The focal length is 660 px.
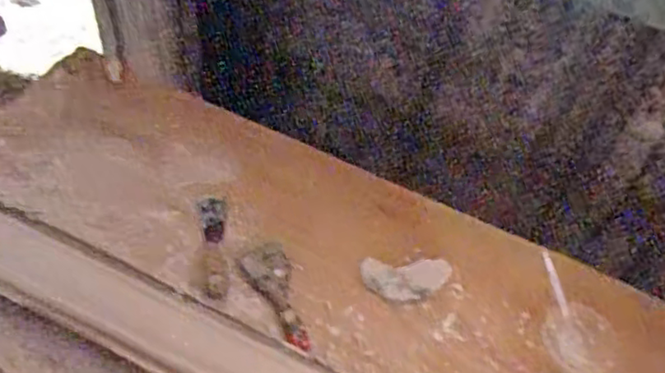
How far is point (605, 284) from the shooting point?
0.917 metres

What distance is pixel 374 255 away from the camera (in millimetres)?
922

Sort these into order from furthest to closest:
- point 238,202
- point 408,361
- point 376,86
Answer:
point 376,86
point 238,202
point 408,361

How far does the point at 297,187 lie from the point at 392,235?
0.156 meters

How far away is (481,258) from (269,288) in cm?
30.5

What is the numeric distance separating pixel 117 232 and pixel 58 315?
0.154 metres

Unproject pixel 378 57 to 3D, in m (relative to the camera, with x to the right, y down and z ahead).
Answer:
(0.075, -0.210, 1.072)

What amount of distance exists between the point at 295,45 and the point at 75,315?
28.16 inches

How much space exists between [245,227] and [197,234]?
6.7cm

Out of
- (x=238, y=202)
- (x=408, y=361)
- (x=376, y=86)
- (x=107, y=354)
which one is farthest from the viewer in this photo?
(x=376, y=86)

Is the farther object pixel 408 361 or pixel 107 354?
pixel 408 361

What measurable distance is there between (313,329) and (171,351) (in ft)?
0.593

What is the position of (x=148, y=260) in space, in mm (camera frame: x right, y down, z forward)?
(-242, 97, 863)

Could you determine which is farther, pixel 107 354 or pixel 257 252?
pixel 257 252

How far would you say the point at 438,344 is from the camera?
850mm

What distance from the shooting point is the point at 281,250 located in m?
0.901

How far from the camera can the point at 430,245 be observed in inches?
36.92

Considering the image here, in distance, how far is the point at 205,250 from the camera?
0.896 m

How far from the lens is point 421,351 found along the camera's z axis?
0.843 m

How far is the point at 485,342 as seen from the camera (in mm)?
862

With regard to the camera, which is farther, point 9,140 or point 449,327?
point 9,140

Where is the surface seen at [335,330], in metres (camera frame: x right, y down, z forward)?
(0.004, 0.185, 0.843)

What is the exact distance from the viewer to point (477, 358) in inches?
33.31
